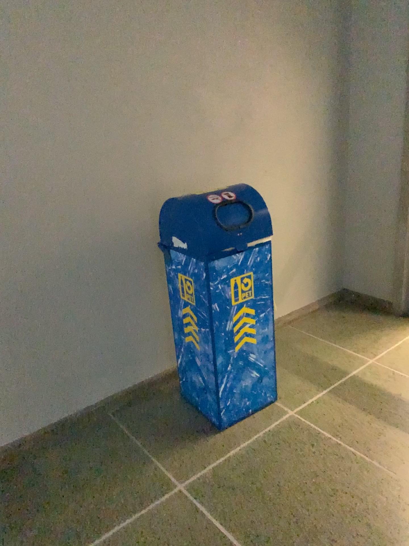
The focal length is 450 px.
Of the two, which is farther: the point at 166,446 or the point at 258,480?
the point at 166,446

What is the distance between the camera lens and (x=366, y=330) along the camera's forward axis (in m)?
2.94

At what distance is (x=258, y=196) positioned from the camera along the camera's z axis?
206 centimetres

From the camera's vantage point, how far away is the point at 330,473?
72.5 inches

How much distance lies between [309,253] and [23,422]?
6.63 feet

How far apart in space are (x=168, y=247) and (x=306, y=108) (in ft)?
4.60

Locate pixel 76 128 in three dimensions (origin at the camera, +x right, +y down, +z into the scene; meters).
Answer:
(-0.55, -0.60, 1.95)

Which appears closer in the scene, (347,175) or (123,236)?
(123,236)

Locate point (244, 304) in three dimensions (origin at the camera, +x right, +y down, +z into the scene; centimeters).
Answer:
(18, 17, 202)

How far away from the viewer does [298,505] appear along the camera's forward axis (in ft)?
5.62

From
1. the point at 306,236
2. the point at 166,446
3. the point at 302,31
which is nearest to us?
the point at 166,446

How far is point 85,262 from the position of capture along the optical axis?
2.12m

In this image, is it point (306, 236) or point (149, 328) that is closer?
point (149, 328)

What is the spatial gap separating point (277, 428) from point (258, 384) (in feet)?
0.72

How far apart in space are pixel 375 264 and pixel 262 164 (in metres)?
1.15

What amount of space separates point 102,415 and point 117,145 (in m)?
1.33

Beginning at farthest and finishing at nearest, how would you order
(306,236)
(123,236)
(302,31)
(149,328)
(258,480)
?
(306,236)
(302,31)
(149,328)
(123,236)
(258,480)

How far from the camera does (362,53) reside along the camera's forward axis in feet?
9.20

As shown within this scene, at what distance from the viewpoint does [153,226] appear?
230 centimetres

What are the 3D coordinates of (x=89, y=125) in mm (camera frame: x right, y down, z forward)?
(-499, -616, 1984)

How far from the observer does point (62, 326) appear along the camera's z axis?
83.3 inches

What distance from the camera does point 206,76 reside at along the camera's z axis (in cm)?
230

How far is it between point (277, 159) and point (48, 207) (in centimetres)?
141
